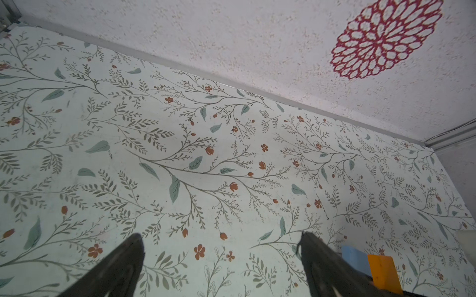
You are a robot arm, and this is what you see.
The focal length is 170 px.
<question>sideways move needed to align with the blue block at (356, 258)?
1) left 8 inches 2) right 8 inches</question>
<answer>2) right 8 inches</answer>
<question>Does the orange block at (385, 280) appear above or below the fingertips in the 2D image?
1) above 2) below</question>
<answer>2) below</answer>
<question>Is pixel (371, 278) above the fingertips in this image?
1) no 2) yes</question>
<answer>1) no</answer>
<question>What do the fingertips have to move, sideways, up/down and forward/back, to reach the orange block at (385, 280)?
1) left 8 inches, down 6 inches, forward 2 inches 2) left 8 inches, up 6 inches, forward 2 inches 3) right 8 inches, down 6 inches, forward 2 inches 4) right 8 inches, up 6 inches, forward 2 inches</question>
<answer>3) right 8 inches, down 6 inches, forward 2 inches</answer>
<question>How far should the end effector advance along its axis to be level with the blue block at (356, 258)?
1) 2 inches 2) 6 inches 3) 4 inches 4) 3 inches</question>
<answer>3) 4 inches</answer>
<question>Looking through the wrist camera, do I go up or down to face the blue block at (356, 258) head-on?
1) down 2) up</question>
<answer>1) down</answer>
